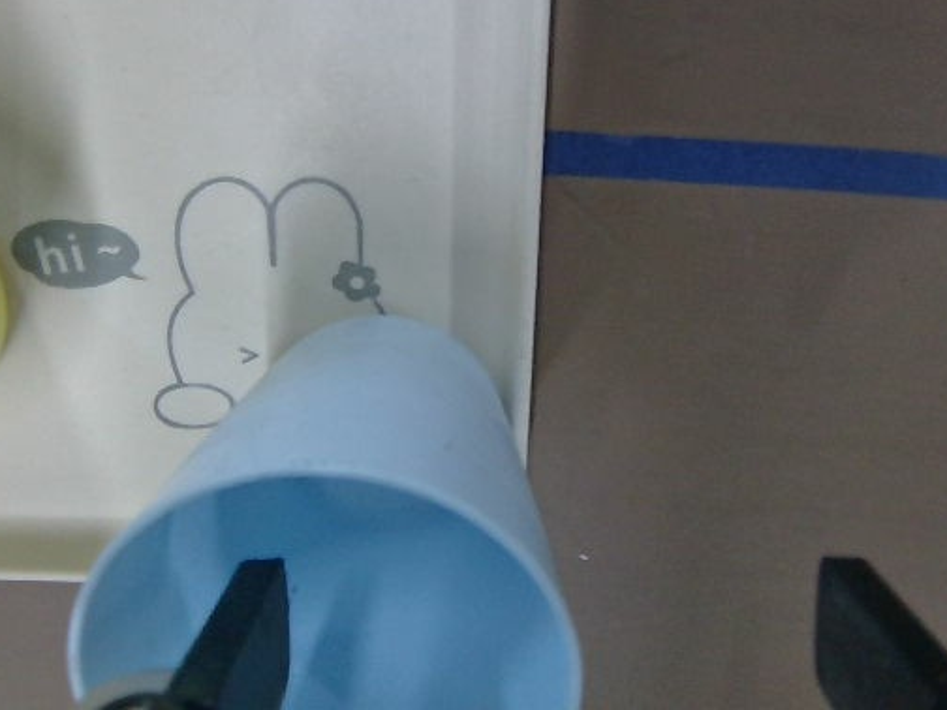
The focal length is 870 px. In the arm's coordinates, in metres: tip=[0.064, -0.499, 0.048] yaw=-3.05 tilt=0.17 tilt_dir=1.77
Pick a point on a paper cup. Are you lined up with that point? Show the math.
Paper cup: pixel (365, 466)
Where the gripper would land: (560, 575)
Gap right in the image ≈ -0.031 m
Gap up in the image ≈ 0.036 m
Image right, in the arm's axes = (cos(yaw), sin(yaw)) = (cos(-3.05), sin(-3.05)) = (-0.996, -0.091)
Image up, in the arm's axes = (-sin(yaw), cos(yaw)) = (0.091, -0.996)
Move = gap right × image right + gap up × image up = -0.031 × (-0.996, -0.091) + 0.036 × (0.091, -0.996) = (0.034, -0.033) m
Target = tip + move = (0.064, -0.499) + (0.034, -0.033) = (0.098, -0.532) m
Length of the move = √(0.034² + (-0.033)²) = 0.047 m
Lined up (within 0.02 m)? 0.047 ≥ 0.02, so no
